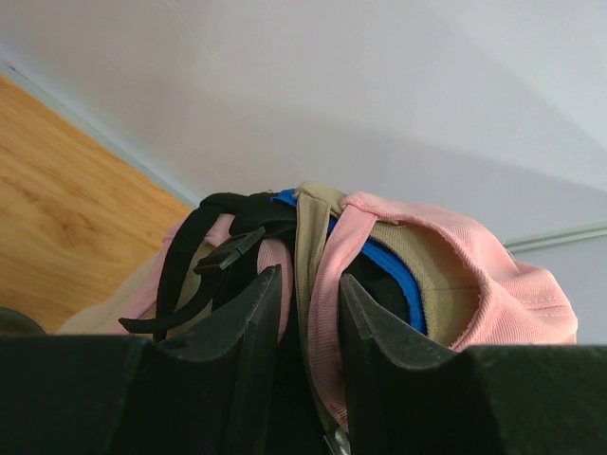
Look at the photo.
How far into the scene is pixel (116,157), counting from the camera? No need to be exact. Approximately 60 centimetres.
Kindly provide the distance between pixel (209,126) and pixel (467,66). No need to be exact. Approximately 39 centimetres.
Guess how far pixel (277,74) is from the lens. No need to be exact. Approximately 51 centimetres.
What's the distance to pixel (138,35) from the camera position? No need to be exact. Approximately 46 centimetres.
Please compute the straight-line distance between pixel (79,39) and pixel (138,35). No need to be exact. Approximately 8 centimetres.
